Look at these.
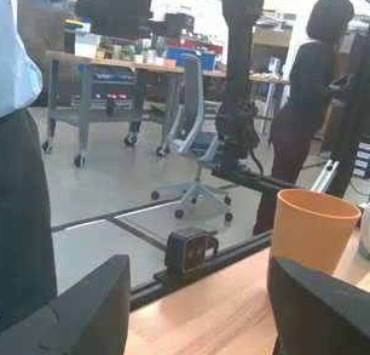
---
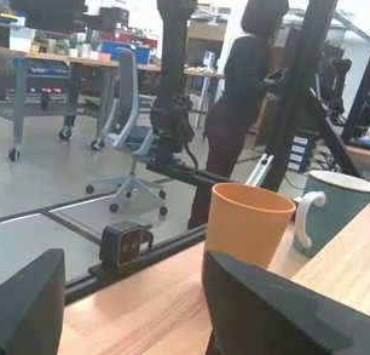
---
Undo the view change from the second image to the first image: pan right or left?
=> right
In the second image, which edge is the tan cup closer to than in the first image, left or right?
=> left
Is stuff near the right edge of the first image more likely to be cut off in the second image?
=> no
